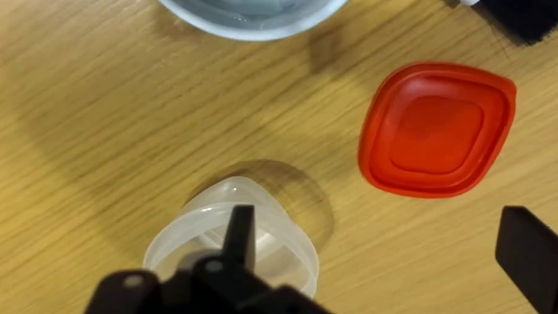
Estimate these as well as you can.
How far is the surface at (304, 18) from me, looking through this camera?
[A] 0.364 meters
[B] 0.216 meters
[B] 0.216 meters
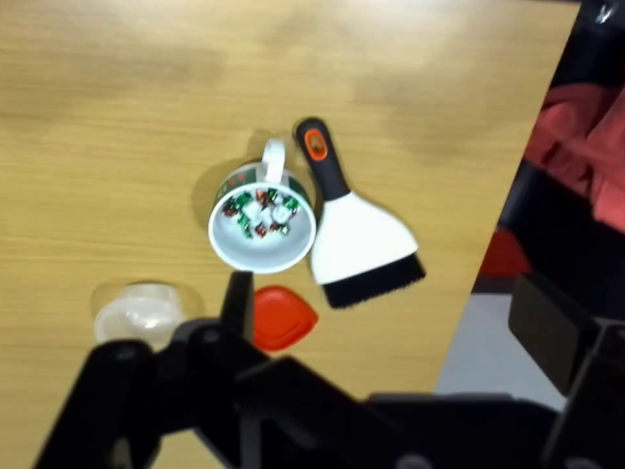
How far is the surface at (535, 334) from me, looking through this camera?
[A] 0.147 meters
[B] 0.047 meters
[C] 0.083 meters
[A] 0.147 meters
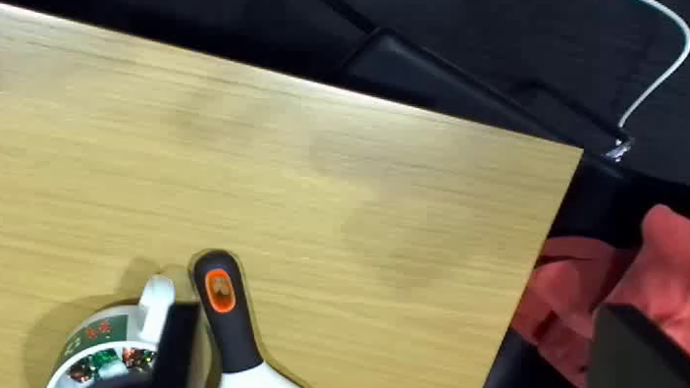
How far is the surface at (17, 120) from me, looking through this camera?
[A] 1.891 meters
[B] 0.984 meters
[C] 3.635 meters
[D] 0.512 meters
[D] 0.512 meters
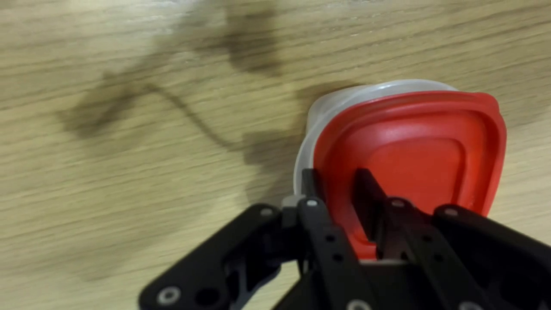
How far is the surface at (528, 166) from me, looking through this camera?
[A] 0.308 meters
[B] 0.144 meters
[A] 0.308 meters
